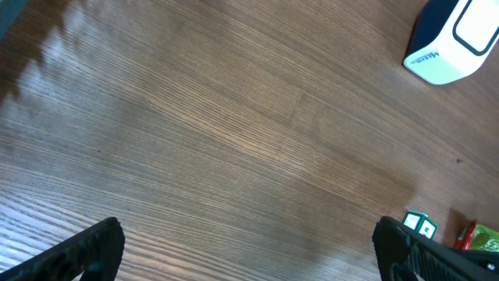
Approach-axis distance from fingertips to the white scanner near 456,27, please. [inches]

about 11.3 in

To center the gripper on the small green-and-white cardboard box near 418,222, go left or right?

right

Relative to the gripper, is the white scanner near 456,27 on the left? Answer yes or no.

no

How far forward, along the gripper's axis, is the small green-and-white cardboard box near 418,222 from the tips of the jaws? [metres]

about 0.208 m

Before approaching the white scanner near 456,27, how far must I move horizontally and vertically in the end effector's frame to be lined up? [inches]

10.5 in to the right and 2.4 in up

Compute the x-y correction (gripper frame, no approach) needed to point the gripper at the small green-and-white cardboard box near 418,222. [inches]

9.7 in to the right and 7.8 in down

